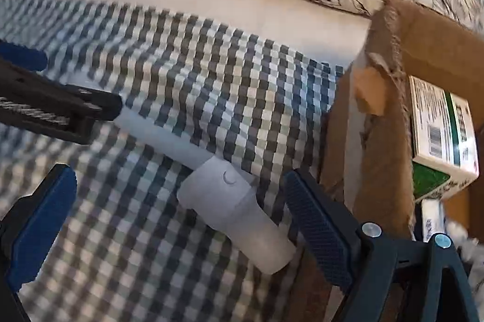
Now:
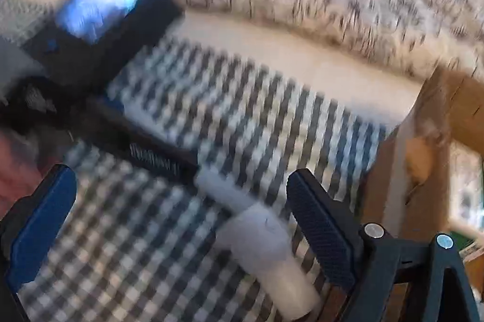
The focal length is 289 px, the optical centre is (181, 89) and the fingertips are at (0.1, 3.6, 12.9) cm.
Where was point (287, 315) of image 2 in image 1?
[265, 269]
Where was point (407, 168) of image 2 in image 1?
[361, 105]
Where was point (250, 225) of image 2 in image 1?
[211, 180]
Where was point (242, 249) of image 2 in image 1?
[207, 206]
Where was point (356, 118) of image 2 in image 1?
[310, 61]
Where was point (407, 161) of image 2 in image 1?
[359, 93]
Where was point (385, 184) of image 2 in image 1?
[344, 124]
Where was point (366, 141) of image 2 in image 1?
[323, 84]
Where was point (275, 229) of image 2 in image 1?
[237, 182]
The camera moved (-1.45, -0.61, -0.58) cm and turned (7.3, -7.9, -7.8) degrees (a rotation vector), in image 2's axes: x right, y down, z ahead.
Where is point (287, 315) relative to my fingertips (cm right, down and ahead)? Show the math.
Same point in image 1: (265, 269)
Lens distortion: too large to triangulate
Estimated depth ≈ 14.5 cm
Right of the camera ≈ 7.4 cm
Down from the camera ≈ 15.8 cm
Offset = (right, down, depth) - fingertips = (7.4, 15.8, 14.5) - (0.1, 3.6, 12.9) = (7.3, 12.2, 1.6) cm
If I closed now, would that point be between the fingertips? no
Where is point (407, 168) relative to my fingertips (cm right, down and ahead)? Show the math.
Same point in image 1: (361, 105)
Lens distortion: too large to triangulate
Estimated depth ≈ 11.2 cm
Right of the camera ≈ 11.9 cm
Down from the camera ≈ 4.2 cm
Offset = (right, down, depth) - fingertips = (11.9, 4.2, 11.2) - (0.1, 3.6, 12.9) = (11.8, 0.6, -1.7) cm
If I closed now, would that point be between the fingertips? no
